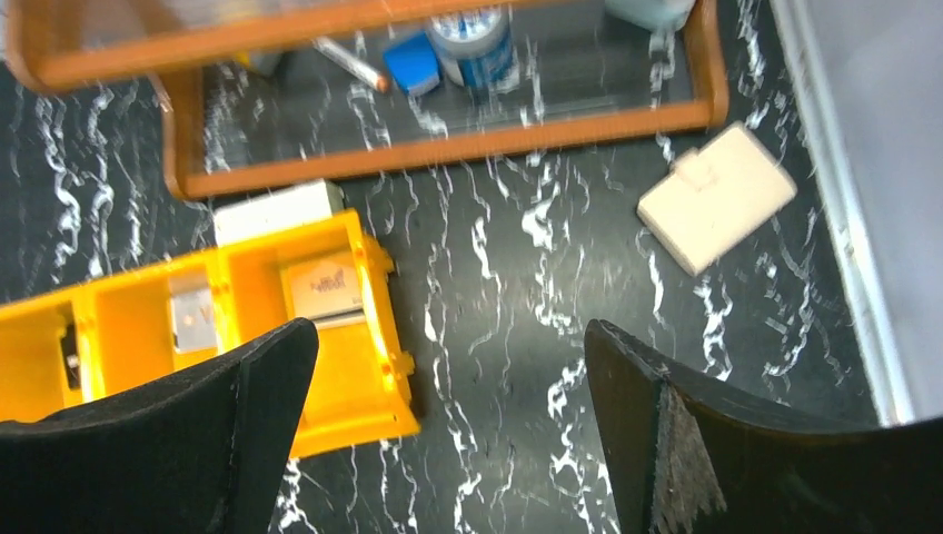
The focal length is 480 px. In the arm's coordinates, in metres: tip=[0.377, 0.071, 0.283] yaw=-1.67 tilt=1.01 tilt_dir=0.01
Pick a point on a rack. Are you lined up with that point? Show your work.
Rack: at (445, 150)
Spot straight below the gripper: (512, 333)
Offset right in the image ≈ -0.055 m
Offset up in the image ≈ 0.159 m
Image right, in the arm's axes = (cos(yaw), sin(yaw)) = (cos(-1.67), sin(-1.67)) = (-0.099, -0.995)
Image up, in the arm's axes = (-sin(yaw), cos(yaw)) = (0.995, -0.099)
Move = offset right * image right + offset up * image up = -0.055 * (-0.099, -0.995) + 0.159 * (0.995, -0.099) = (0.164, 0.039) m
Target = tip + move = (0.377, 0.071) + (0.164, 0.039) = (0.541, 0.110) m
Distance to move = sqrt(0.164^2 + 0.039^2) = 0.169 m
Lined up (within 0.02 m)? 0.169 >= 0.02, so no
